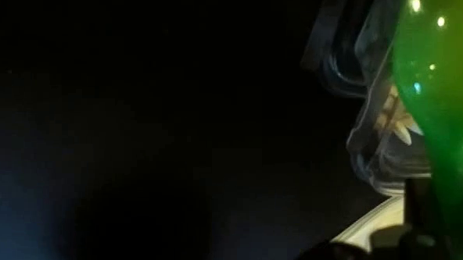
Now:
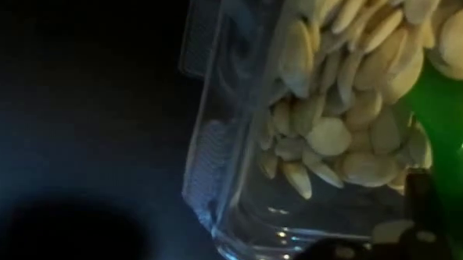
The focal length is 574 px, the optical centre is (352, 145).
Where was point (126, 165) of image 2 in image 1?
[238, 126]
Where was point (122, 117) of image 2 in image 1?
[243, 82]
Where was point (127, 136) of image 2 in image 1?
[244, 99]
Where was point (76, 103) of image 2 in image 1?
[211, 72]
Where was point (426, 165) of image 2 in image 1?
moved
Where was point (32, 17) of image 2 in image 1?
out of view
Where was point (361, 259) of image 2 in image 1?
on the gripper
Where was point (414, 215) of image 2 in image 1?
on the gripper
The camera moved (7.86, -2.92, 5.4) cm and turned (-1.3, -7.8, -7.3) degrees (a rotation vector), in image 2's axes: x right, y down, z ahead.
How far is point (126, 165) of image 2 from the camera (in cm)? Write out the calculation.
In image 1: (238, 126)
Lens distortion: small
With the camera's turn undone = (238, 126) rotated by (1.3, 7.8, 7.3) degrees = (321, 104)
Disparity in x = 321 - 126 = 195 px
Pixels from centre = 321 - 352 = -31 px
Depth = (focal length * move right - pixels from centre * move ahead) / disparity = (574 * 7.86 - (-31) * 5.4) / 195 = (4511.64 - (-167.4)) / 195 = 4679.04 / 195 = 24.0 cm
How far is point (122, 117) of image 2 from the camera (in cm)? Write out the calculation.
In image 1: (243, 82)
Lens distortion: small
With the camera's turn undone = (243, 82) rotated by (1.3, 7.8, 7.3) degrees = (332, 62)
Disparity in x = 332 - 122 = 210 px
Pixels from centre = 332 - 352 = -20 px
Depth = (focal length * move right - pixels from centre * move ahead) / disparity = (574 * 7.86 - (-20) * 5.4) / 210 = (4511.64 - (-108)) / 210 = 4619.64 / 210 = 22.0 cm
